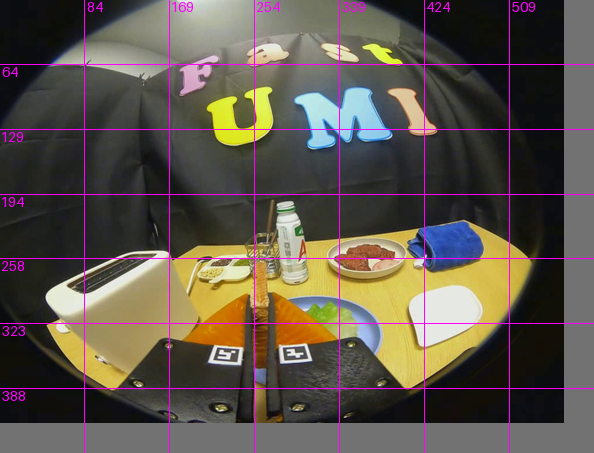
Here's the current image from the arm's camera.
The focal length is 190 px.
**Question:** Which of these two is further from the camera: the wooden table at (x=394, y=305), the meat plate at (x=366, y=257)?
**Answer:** The meat plate

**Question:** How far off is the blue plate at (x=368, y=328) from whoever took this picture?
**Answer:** Approx. 20.5 cm

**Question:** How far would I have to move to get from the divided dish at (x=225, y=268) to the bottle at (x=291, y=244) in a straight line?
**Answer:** Approx. 22.6 cm

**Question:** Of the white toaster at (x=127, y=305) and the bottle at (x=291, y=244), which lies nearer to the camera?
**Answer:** The white toaster

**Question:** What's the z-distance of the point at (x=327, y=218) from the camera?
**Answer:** Approx. 75.4 cm

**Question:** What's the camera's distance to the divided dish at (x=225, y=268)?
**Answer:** Approx. 49.8 cm

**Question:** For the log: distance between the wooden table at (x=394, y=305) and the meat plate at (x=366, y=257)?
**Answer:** Approx. 19.7 cm

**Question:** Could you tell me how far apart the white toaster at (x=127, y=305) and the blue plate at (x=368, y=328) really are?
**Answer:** Approx. 31.3 cm

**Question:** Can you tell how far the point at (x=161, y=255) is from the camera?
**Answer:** Approx. 23.3 cm

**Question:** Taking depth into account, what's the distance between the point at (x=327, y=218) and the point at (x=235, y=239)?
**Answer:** Approx. 41.2 cm

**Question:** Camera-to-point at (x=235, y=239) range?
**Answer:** Approx. 83.1 cm

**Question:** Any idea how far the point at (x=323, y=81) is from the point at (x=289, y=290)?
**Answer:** Approx. 93.3 cm

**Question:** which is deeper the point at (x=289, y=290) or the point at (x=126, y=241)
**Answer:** The point at (x=126, y=241)

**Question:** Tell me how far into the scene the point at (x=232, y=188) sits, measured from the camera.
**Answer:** Approx. 80.5 cm

